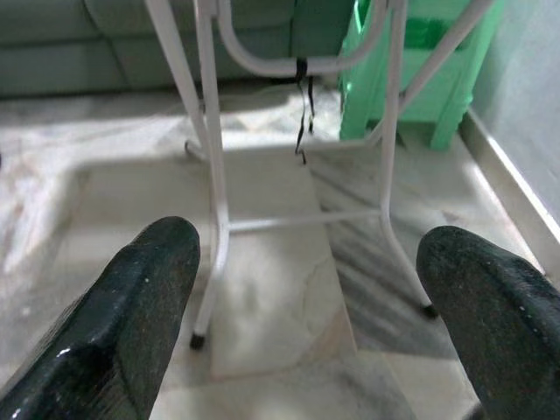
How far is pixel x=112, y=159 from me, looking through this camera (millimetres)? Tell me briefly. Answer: 1056 millimetres.
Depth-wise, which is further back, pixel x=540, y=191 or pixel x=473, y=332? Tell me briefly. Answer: Probably pixel x=540, y=191.
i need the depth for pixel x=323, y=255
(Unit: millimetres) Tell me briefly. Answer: Roughly 857 millimetres from the viewpoint.
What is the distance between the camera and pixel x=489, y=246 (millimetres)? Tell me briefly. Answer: Estimated at 82 millimetres.
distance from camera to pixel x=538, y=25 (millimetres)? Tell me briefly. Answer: I'd say 814 millimetres.
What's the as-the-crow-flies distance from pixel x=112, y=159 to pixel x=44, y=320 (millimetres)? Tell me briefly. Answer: Close to 489 millimetres.
